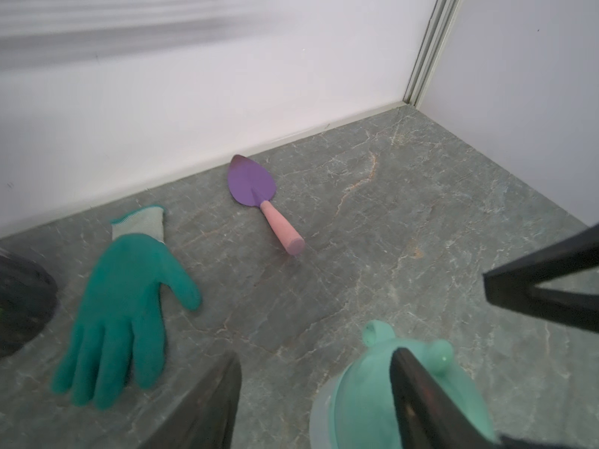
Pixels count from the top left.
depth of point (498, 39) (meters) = 0.460
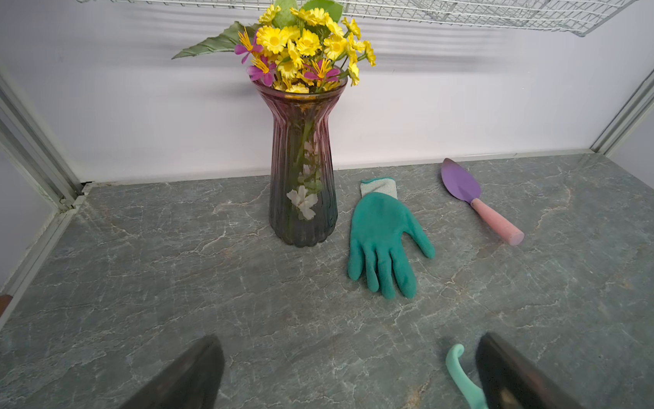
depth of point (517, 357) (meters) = 0.073
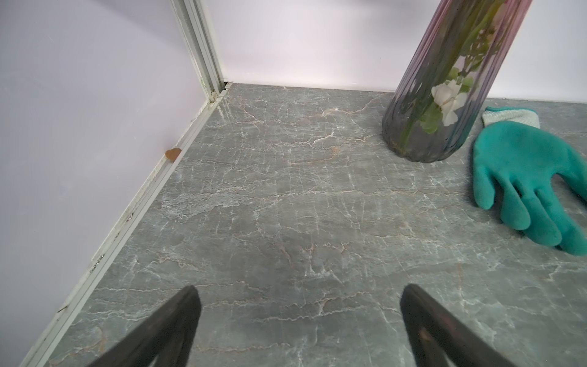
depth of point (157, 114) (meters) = 0.333
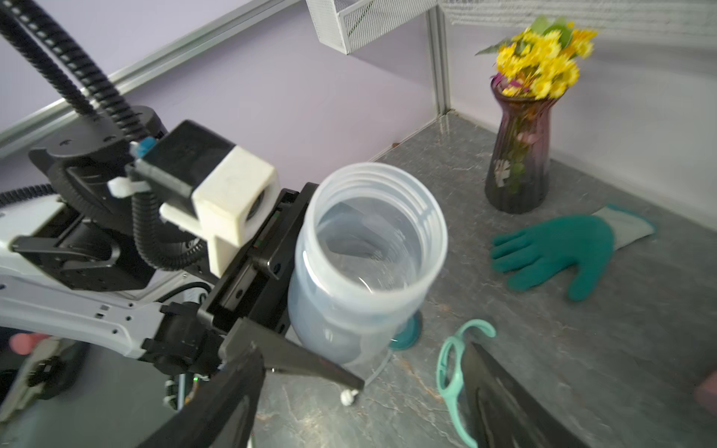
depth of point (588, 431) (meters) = 0.273
